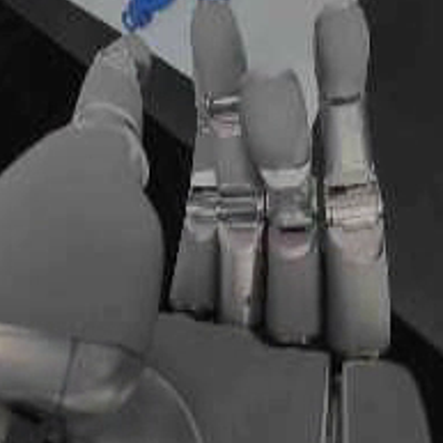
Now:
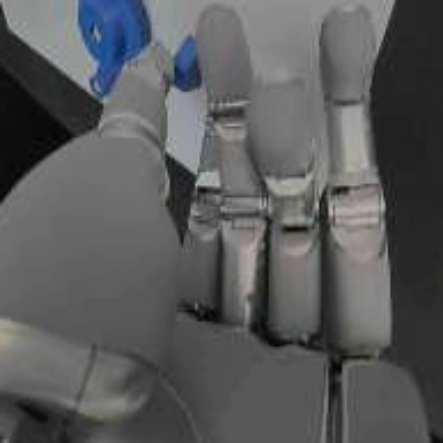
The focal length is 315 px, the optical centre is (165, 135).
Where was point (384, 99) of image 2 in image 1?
[371, 26]
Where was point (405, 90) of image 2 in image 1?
[387, 18]
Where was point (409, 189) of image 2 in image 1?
[394, 101]
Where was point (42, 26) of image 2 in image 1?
out of view
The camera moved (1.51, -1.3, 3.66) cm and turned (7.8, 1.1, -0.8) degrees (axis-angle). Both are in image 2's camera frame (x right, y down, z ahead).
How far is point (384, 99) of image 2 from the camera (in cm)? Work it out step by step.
In image 1: (371, 26)
Lens distortion: too large to triangulate
Depth ~ 11.3 cm
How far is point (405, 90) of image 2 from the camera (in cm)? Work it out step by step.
In image 1: (387, 18)
Lens distortion: too large to triangulate
Depth ~ 10.5 cm
